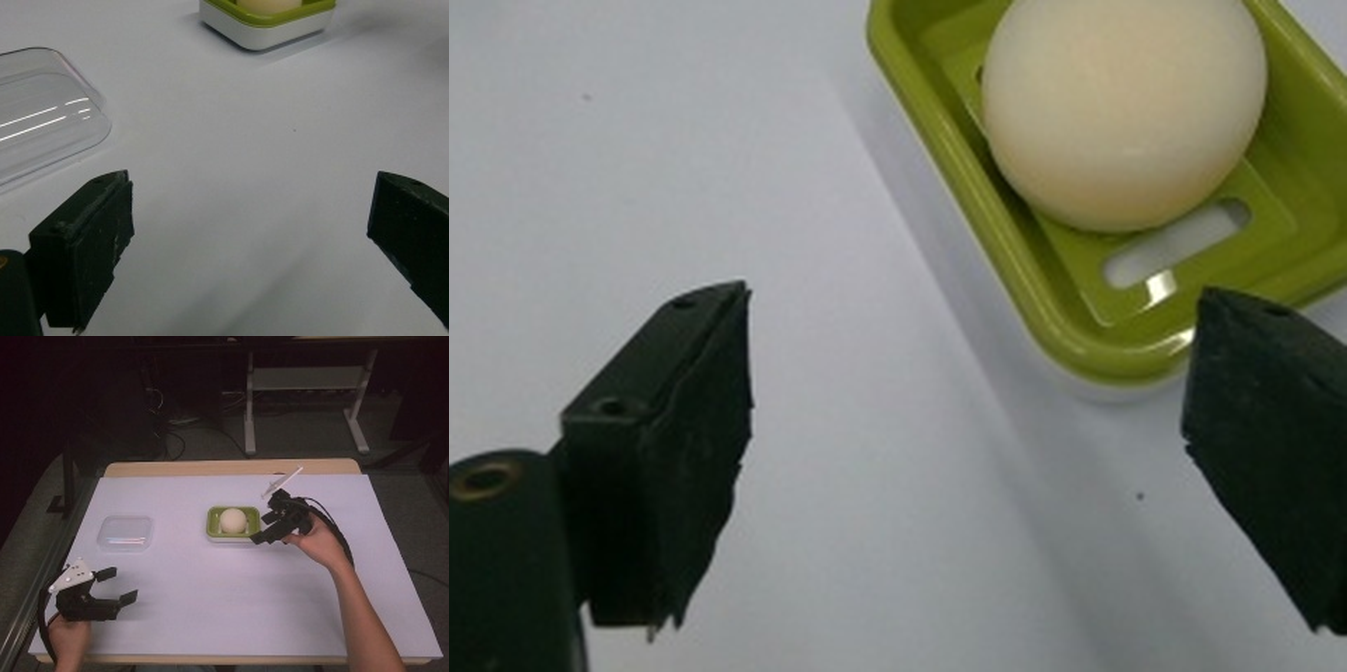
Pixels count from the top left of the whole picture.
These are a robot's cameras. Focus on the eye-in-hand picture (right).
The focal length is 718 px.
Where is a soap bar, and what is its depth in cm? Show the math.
Position in the image: (1124, 89)
Edges: (983, 91), (1266, 91)
Size in the image = 1266 - 983 = 283 px
Physical size ≈ 6.5 cm
Distance from the camera = focal length * physical size / size in the image = 718 * 6.5 / 283 = 16.5 cm
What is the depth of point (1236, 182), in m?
0.192
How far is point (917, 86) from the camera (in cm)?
18.4
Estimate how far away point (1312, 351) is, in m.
0.077
